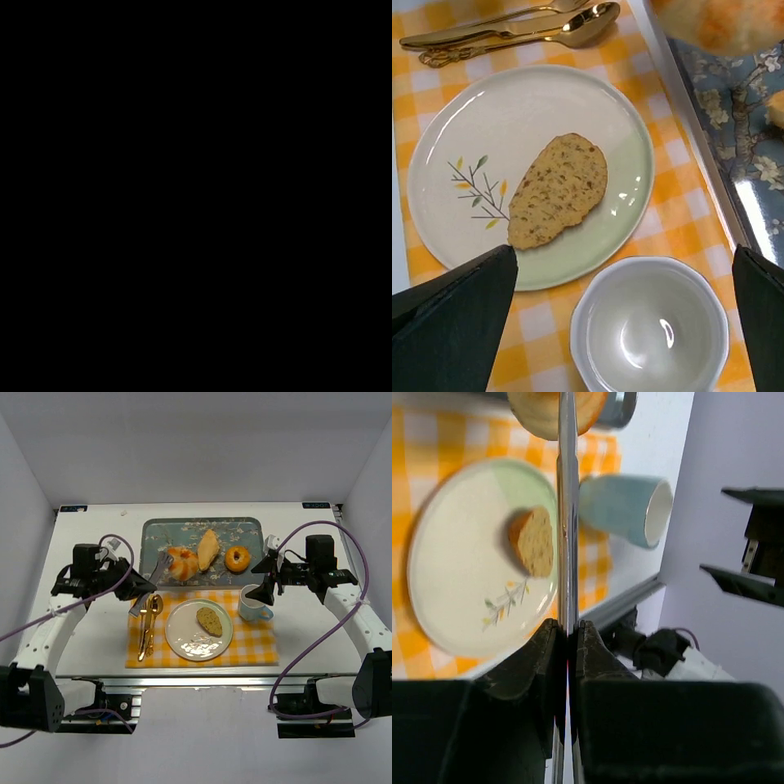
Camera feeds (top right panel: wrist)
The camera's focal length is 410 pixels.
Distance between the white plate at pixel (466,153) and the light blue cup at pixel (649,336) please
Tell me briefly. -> 23.1 cm or so.
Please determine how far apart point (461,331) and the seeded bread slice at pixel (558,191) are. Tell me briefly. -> Approximately 22.6 cm.
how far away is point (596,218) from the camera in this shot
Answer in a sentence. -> I'd estimate 33.7 cm.
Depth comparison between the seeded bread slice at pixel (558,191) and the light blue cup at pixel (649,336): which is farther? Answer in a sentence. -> I think the seeded bread slice.
